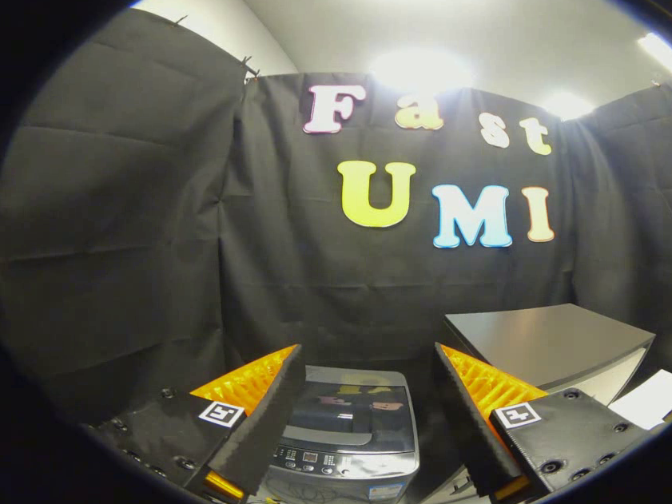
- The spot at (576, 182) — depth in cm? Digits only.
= 90.2
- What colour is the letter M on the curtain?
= The letter M is light blue.
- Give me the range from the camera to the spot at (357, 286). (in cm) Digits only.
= 100.0
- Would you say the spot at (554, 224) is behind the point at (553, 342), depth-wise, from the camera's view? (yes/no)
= Yes
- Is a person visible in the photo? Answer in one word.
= No
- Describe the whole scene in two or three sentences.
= A wide-angle view shows a gripper's two fingers in front of an appliance with a dark lid and a row of control buttons, which looks like a top-loading washing machine. Dark curtains hang behind it with cut-out letters attached, and a box-shaped piece with a grey top stands to the right. Bright lights shine from the ceiling above.
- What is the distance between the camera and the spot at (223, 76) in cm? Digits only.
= 83.1
